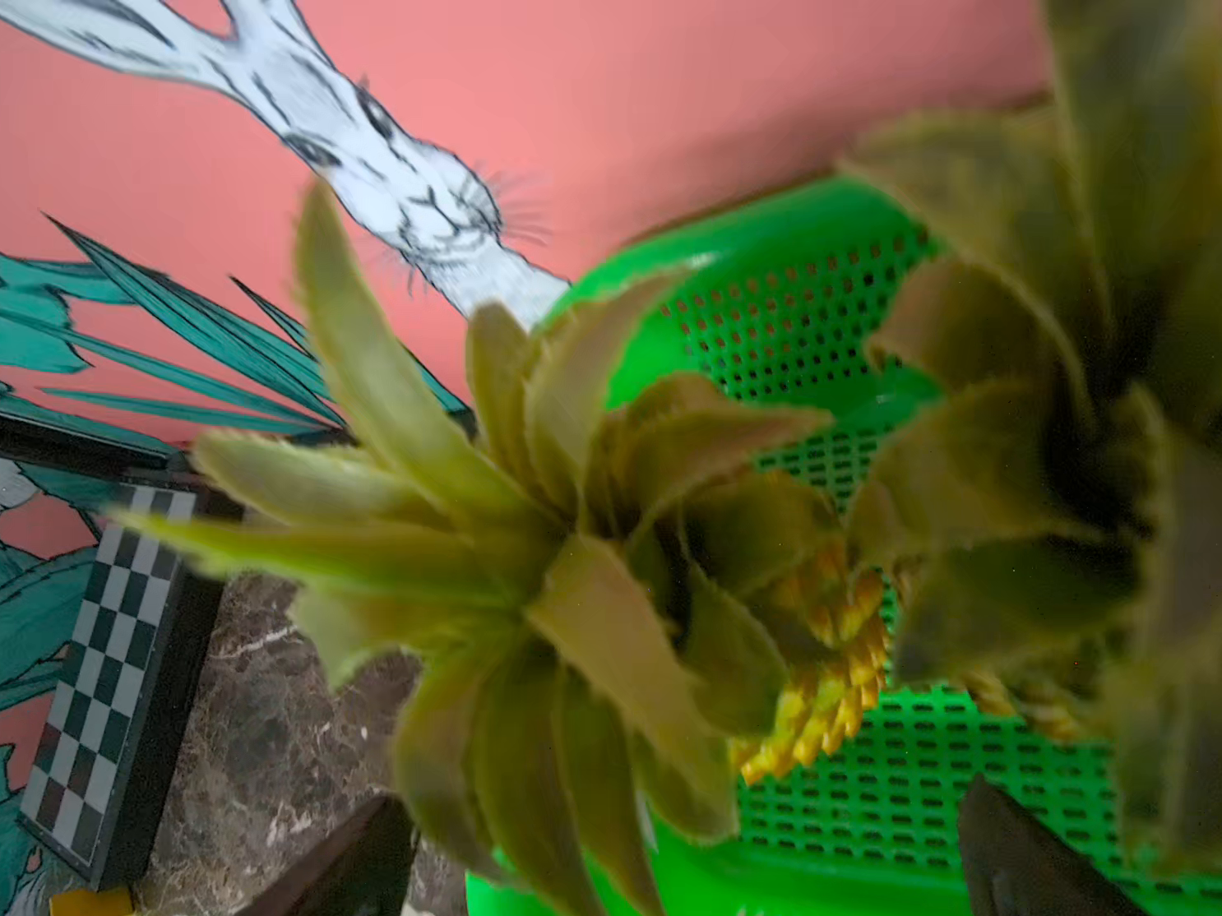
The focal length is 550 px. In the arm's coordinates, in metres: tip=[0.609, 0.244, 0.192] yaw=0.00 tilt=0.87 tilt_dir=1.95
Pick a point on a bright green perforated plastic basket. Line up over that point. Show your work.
Bright green perforated plastic basket: at (830, 902)
Spot straight below the gripper: (834, 755)
Offset right in the picture: about -0.006 m
Offset up in the picture: about -0.052 m
Picture right, in the arm's axes = (cos(yaw), sin(yaw)) = (cos(0.00), sin(0.00)) = (1.000, 0.000)
Picture up, in the arm's axes = (-sin(yaw), cos(yaw)) = (0.000, 1.000)
Move = offset right * picture right + offset up * picture up = -0.006 * (1.000, 0.000) + (-0.052) * (0.000, 1.000) = (-0.006, -0.052) m
New position = tip + move = (0.609, 0.244) + (-0.006, -0.052) = (0.603, 0.192) m
Distance to move = sqrt((-0.006)^2 + (-0.052)^2) = 0.052 m
Already lined up (within 0.02 m)? 0.052 >= 0.02, so no
